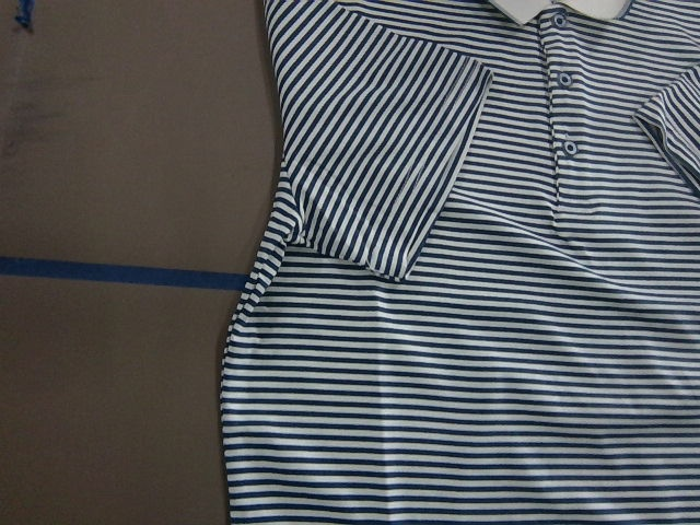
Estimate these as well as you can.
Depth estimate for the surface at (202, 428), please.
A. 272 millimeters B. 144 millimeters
A
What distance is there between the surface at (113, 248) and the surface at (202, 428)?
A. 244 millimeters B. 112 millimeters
B
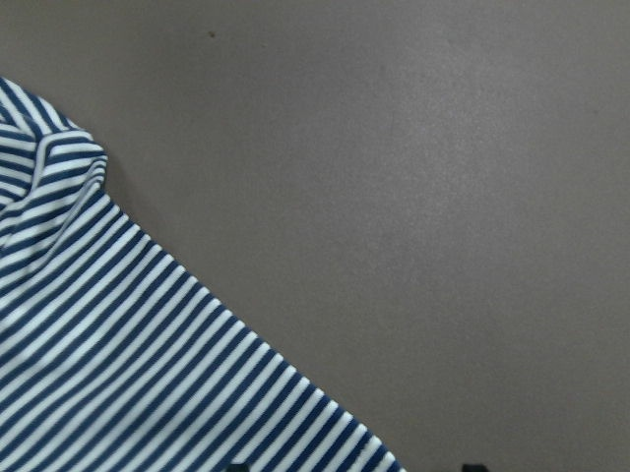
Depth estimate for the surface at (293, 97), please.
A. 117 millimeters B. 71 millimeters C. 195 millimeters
C
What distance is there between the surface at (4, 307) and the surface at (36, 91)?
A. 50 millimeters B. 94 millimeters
B
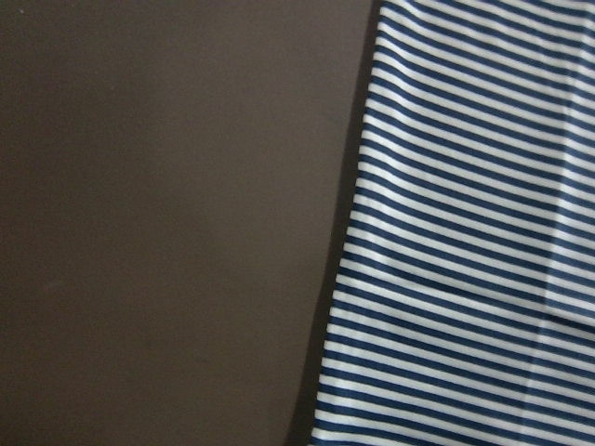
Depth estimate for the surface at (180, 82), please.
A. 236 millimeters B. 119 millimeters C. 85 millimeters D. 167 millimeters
D
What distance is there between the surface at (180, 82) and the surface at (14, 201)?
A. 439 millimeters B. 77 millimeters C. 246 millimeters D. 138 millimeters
B
